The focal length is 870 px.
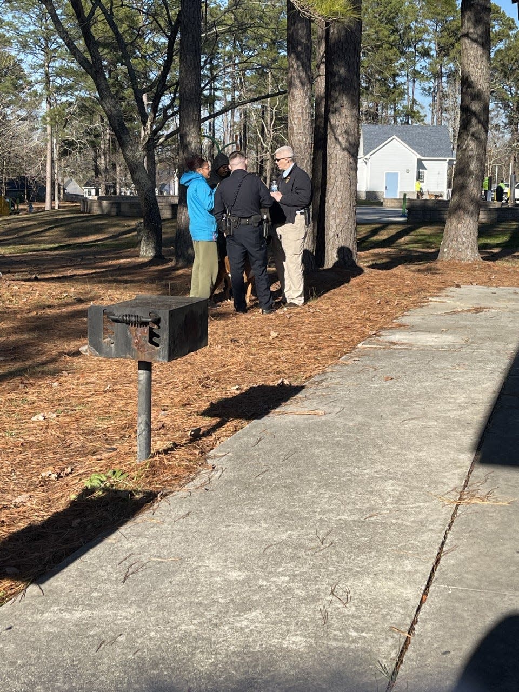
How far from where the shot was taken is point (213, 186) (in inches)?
443

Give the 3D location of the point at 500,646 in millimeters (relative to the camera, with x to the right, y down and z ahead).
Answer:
(779, 971, 2799)

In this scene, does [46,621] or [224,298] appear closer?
[46,621]

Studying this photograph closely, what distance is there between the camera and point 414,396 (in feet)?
19.9

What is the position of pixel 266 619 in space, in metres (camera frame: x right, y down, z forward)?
(0.02, 0.94, 2.98)

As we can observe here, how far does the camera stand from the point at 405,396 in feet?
19.9

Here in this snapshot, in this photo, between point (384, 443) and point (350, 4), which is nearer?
point (384, 443)

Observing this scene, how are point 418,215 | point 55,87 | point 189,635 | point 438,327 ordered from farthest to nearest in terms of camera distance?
point 55,87
point 418,215
point 438,327
point 189,635

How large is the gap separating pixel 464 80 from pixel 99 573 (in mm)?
14213

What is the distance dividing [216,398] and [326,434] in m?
1.37

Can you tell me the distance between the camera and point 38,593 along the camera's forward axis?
3.21 meters

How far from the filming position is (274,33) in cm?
2331

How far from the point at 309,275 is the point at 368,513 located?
9.51 m

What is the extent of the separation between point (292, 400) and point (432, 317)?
13.4 feet

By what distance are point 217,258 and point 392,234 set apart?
14.0 metres

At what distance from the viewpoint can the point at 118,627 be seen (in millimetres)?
2943

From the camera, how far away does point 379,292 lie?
1191 cm

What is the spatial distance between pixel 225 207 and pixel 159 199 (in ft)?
105

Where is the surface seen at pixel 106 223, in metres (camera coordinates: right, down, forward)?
(-5.49, -4.38, 31.00)

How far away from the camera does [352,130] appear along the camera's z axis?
13.8 metres

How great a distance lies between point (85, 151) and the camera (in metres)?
60.1

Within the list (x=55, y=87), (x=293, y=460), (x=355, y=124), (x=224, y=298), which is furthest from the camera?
(x=55, y=87)

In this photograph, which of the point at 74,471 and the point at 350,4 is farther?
the point at 350,4
